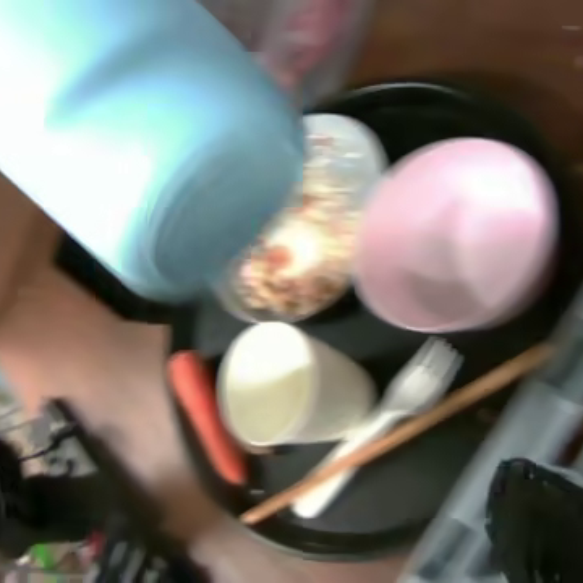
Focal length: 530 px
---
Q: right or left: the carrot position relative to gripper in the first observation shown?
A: left
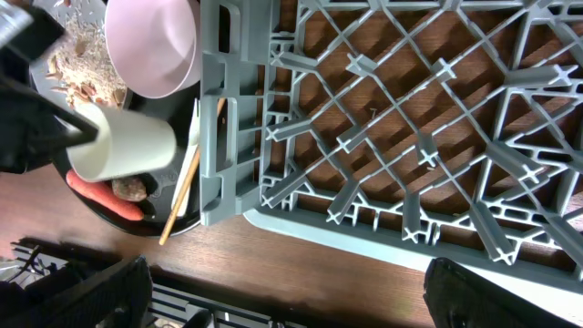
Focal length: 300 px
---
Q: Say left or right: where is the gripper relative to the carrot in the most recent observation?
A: right
